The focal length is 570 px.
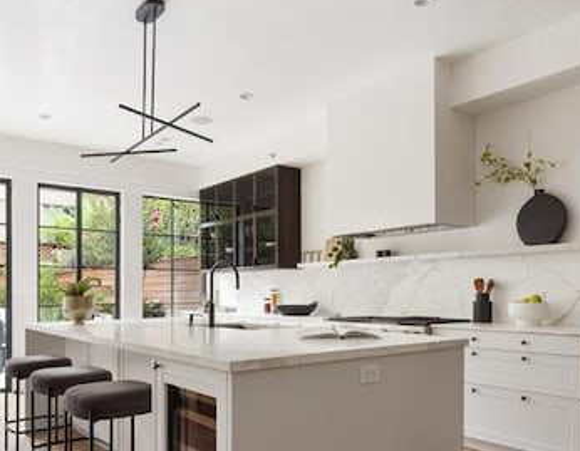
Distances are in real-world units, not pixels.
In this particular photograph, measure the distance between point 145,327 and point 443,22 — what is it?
8.79ft

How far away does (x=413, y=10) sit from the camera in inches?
143

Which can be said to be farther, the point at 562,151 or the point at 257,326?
the point at 562,151

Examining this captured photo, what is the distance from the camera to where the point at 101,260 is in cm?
668

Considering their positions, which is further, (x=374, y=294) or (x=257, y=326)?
(x=374, y=294)

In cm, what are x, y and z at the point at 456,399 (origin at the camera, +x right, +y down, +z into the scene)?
(77, 81, 261)

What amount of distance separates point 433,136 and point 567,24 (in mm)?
1067

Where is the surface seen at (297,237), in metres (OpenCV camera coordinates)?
(0.08, 0.14, 6.23)

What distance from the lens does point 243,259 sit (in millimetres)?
6522

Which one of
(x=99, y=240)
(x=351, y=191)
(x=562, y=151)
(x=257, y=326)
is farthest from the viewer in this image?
(x=99, y=240)

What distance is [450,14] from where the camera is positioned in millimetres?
3681

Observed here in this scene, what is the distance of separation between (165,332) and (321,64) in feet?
8.14

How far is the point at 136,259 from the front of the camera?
22.6 ft

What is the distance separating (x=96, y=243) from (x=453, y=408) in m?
5.12

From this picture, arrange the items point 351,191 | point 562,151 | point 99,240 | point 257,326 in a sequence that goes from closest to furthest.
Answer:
1. point 257,326
2. point 562,151
3. point 351,191
4. point 99,240

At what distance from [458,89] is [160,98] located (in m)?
2.49

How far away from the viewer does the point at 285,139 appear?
20.3 feet

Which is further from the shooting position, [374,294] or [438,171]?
[374,294]

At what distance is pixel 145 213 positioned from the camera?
7087 mm

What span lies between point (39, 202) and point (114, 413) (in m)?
4.41

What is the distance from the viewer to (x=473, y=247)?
4544 mm

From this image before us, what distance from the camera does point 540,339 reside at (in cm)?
350

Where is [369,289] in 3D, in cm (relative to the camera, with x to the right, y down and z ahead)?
(74, 61, 536)
